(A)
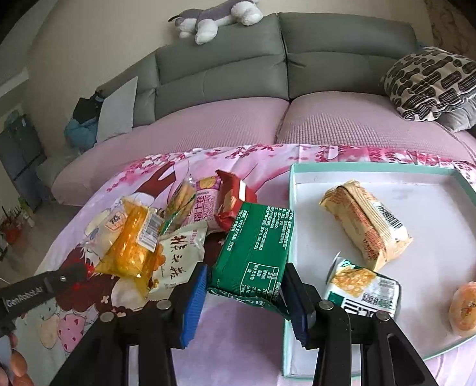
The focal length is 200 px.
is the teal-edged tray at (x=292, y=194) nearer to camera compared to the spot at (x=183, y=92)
yes

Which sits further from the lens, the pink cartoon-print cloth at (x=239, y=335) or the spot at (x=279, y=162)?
the spot at (x=279, y=162)

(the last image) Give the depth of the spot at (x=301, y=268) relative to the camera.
~16 cm

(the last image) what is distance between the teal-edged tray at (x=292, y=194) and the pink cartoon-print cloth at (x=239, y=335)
~15 cm

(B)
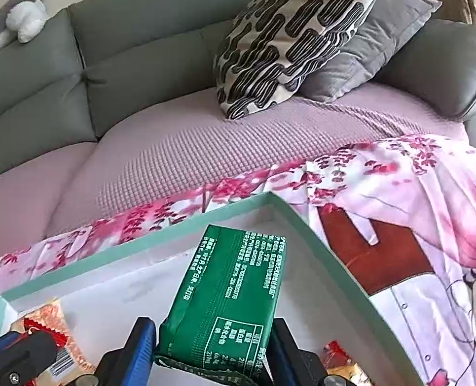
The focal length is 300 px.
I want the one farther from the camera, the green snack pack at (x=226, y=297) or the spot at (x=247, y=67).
the spot at (x=247, y=67)

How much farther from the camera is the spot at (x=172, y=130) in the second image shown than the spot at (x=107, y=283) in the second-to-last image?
35 cm

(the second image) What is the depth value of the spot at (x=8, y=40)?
~80 cm

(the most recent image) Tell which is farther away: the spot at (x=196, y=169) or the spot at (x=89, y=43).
the spot at (x=89, y=43)

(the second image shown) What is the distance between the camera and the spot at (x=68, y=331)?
~18 cm

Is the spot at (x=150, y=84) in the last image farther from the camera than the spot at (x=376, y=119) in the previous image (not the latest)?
yes

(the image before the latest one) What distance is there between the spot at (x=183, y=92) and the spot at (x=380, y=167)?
~104 cm

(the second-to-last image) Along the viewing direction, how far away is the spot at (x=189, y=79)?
~96 cm

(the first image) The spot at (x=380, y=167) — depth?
~22 cm

